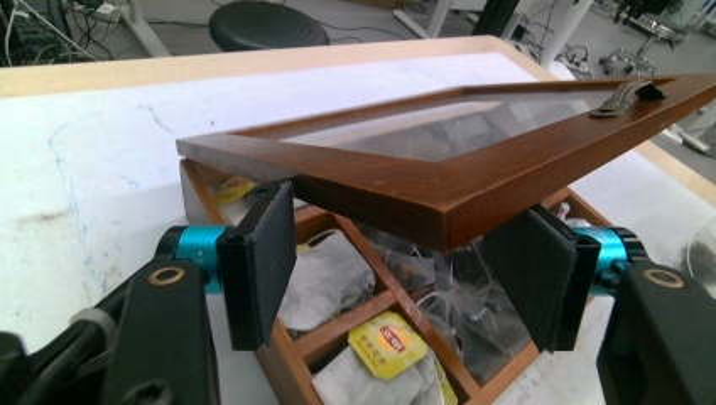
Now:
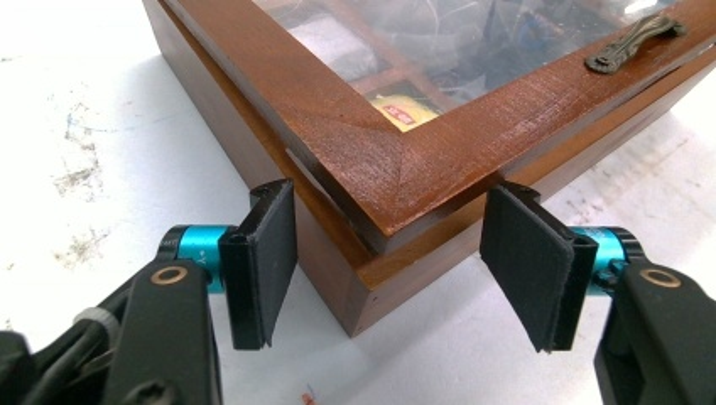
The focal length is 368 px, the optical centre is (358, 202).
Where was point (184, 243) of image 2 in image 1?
on the gripper
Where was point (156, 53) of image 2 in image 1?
[181, 213]
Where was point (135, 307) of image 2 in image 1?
on the gripper
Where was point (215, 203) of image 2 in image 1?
[230, 378]
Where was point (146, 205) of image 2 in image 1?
hidden
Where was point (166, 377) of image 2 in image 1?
on the gripper
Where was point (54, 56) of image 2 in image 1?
[91, 214]
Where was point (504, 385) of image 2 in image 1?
out of view
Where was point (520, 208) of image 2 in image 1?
on the gripper
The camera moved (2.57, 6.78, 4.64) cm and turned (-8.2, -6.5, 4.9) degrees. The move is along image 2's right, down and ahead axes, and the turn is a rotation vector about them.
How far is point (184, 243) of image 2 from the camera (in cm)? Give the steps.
Same point in image 1: it moves with the camera, so can't triangulate
Depth ~ 7.8 cm
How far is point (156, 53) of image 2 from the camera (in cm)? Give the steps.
Same point in image 1: (181, 213)
Lens distortion: small
With the camera's turn undone = (181, 213) rotated by (8.2, 6.5, -4.9) degrees = (229, 174)
Disparity in y = 174 - 53 = 121 px
Pixels from centre = 174 - 202 = -28 px
Depth = (focal length * move down - pixels from centre * move ahead) / disparity = (368 * 6.78 - (-28) * 4.64) / 121 = (2495.04 - (-129.92)) / 121 = 2624.96 / 121 = 21.7 cm
